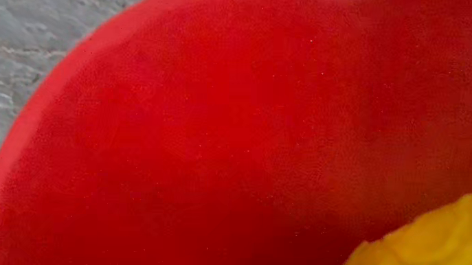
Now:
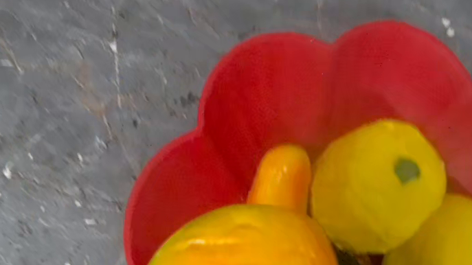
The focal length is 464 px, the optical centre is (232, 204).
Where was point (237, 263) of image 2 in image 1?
moved
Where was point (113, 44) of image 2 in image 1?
out of view
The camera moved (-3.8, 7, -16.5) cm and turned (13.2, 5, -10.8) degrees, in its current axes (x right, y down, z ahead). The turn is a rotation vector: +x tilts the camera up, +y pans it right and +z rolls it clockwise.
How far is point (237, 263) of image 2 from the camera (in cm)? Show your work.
Same point in image 1: it moved, so can't triangulate
Depth by eye: about 8.1 cm
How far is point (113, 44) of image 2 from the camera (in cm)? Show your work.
Same point in image 1: out of view, so can't triangulate
Depth by eye: about 28.1 cm
